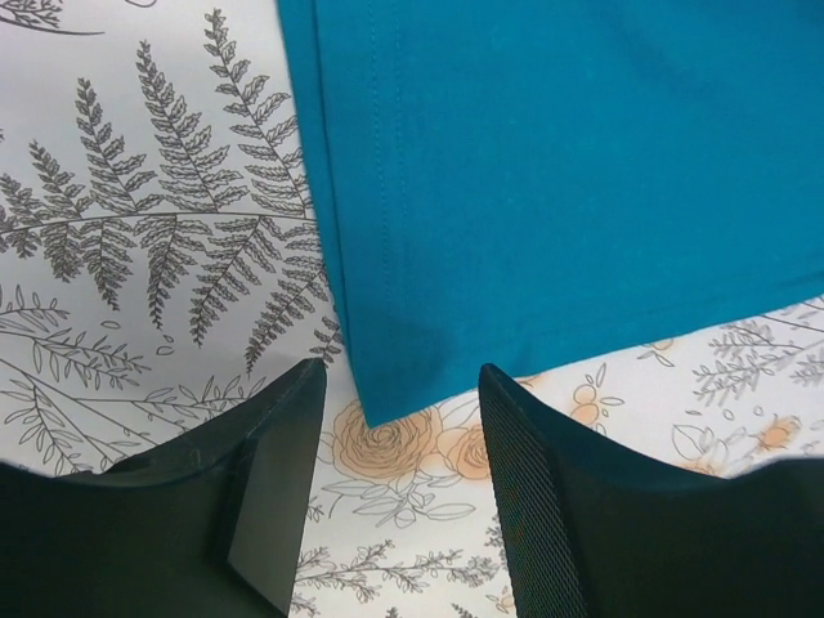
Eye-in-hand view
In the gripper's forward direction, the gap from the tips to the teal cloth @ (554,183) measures 52 mm.
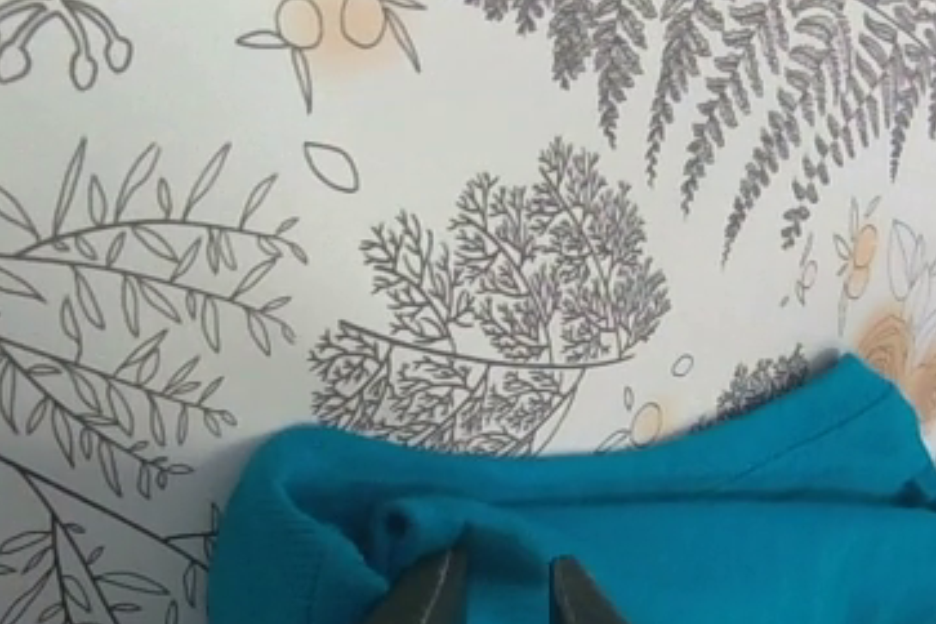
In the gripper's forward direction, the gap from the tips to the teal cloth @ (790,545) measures 46 mm.
